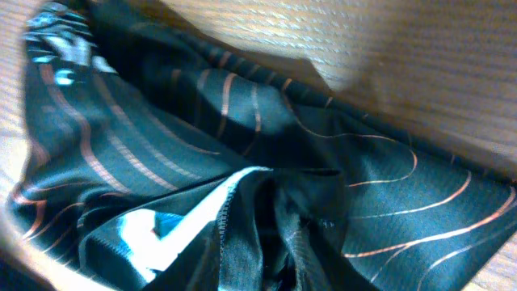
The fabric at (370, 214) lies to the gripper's right.
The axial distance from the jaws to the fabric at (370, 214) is 0.6 inches.
